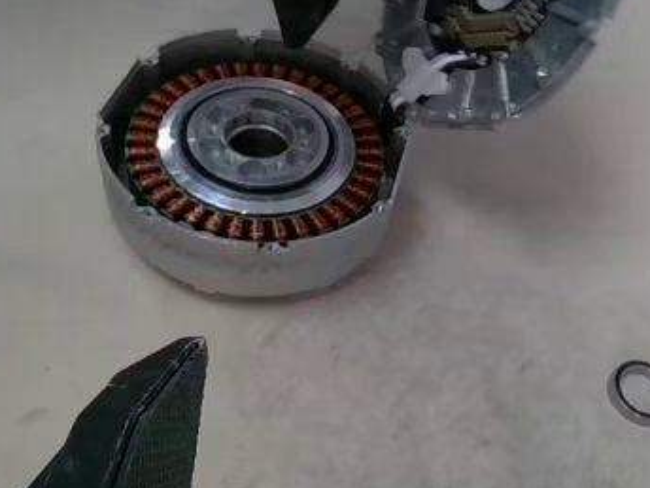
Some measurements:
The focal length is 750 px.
Question: what is distance of pixel (412, 84) to the camera
(Unit: inches) Return JSON.
Answer: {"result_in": 8.5}

Question: Let me know the depth of pixel (499, 417). (Unit: inches) Return JSON.
Answer: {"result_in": 7.7}

Question: Range to pixel (444, 201) in inches? Return JSON.
Answer: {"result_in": 9.5}

Question: Is pixel (205, 101) out past 4 inches from the camera? Return JSON.
Answer: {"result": true}

Question: What is the depth value of pixel (422, 305) in inches? Return JSON.
Answer: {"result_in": 8.5}

